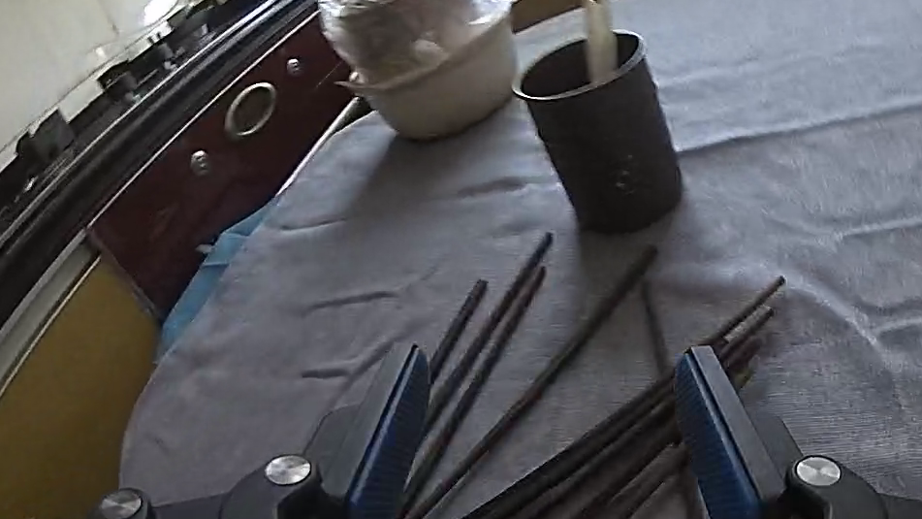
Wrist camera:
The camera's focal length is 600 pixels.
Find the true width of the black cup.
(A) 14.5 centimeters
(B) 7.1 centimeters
B
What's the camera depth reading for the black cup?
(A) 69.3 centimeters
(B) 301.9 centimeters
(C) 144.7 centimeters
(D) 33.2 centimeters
D
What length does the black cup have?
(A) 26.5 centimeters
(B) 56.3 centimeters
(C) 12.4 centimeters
C
